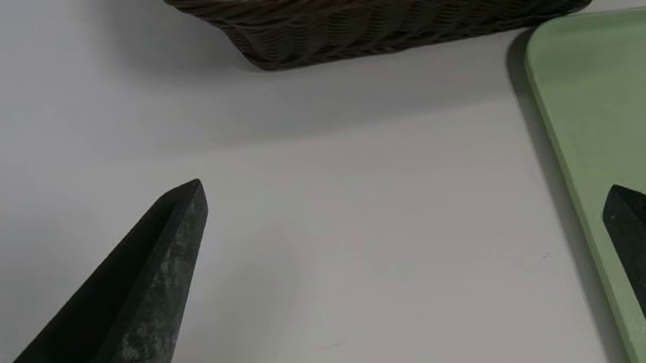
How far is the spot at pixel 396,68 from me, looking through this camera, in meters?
0.346 meters
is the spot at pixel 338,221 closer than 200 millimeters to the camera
nope
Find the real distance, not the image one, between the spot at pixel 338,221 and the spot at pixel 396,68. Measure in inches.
4.4 inches
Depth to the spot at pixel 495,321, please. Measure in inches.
10.8 inches
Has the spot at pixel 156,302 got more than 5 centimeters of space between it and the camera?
yep
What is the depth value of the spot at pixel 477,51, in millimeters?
351 millimeters
